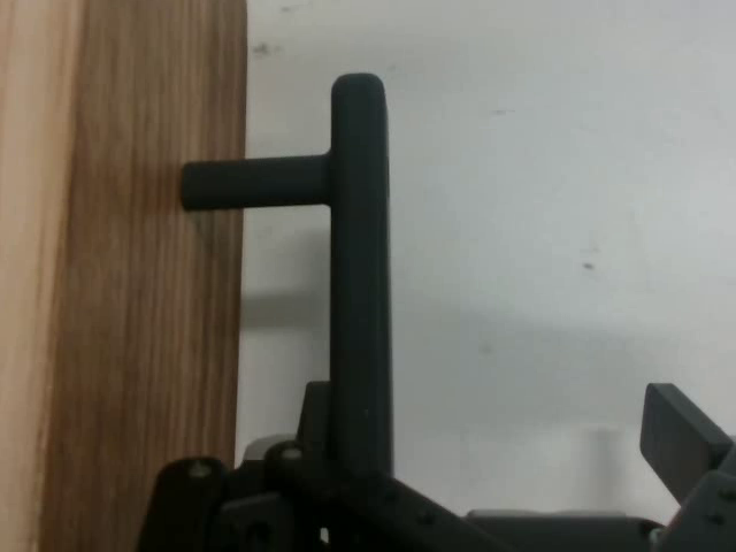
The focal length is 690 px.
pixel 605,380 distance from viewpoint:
22.9 cm
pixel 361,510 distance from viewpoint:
10.7 cm
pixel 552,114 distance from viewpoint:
25.3 cm
